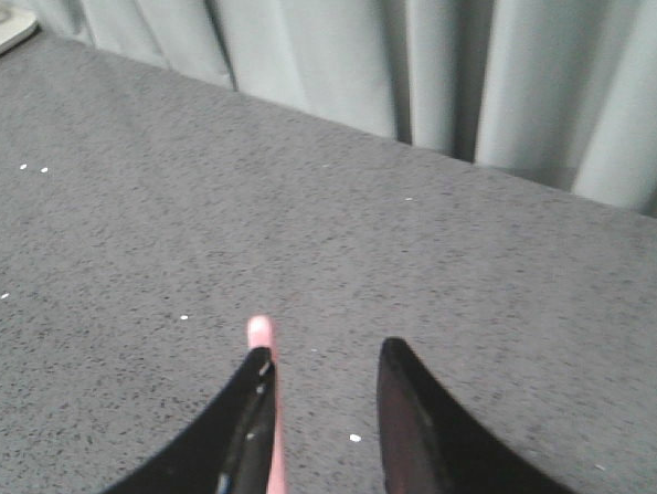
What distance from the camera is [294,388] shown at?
360 mm

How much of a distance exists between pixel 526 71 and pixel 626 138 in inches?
3.35

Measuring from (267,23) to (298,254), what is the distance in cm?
22.2

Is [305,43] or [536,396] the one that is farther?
[305,43]

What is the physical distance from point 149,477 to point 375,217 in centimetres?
38.8

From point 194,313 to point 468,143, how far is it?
0.286 metres

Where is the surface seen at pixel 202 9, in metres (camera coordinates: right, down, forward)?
(-0.122, -0.231, 0.527)

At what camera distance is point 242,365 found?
0.098 meters

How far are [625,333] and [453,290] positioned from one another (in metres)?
0.111

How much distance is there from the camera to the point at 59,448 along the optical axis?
354 millimetres

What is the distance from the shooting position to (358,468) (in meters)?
0.324

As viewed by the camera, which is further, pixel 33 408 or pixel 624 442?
pixel 33 408

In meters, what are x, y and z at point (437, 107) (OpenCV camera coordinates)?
(0.094, -0.120, 0.467)

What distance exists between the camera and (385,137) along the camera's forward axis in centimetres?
51.0

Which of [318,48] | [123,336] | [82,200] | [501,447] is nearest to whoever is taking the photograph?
[501,447]

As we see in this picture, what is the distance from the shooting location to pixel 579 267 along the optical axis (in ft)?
1.285

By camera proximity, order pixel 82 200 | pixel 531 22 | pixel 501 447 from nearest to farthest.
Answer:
pixel 501 447 → pixel 531 22 → pixel 82 200

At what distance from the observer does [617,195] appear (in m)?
0.423

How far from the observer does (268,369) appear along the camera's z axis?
100 mm

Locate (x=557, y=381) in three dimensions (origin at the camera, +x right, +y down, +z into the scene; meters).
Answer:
(0.141, 0.083, 0.342)

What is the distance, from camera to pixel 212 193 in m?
0.489

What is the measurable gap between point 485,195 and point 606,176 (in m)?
0.089

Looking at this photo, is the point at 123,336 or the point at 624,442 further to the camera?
the point at 123,336
